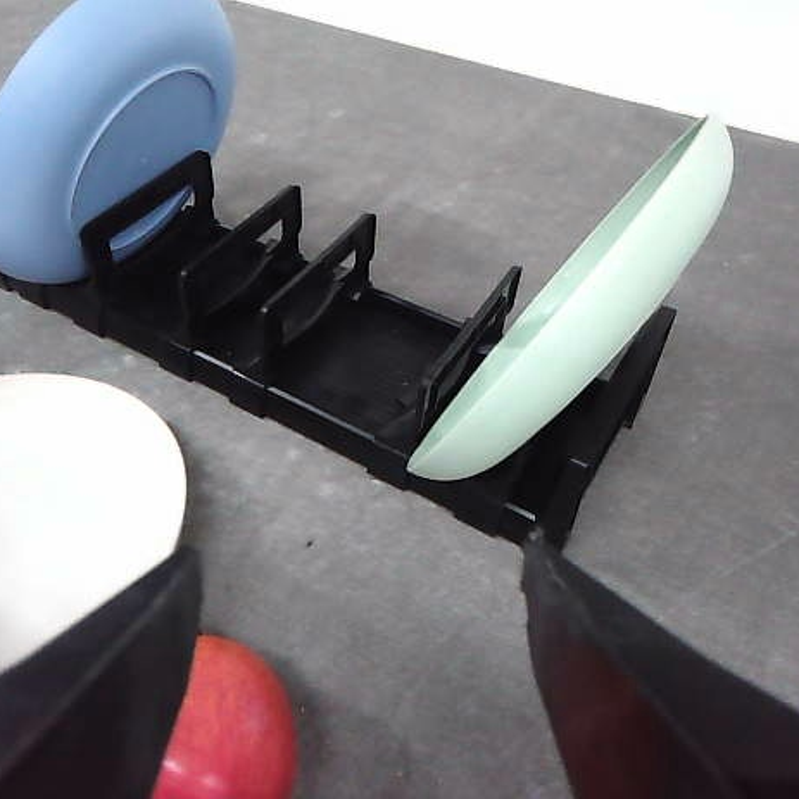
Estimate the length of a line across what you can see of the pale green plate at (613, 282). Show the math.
True size ≈ 16.5 cm
Edge pixels: (443, 479), (731, 146)
Size in pixels = √((731 − 443)² + (479 − 146)²) = 440 px
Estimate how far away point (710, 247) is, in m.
0.552
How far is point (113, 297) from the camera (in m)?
0.471
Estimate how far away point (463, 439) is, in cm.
29.7
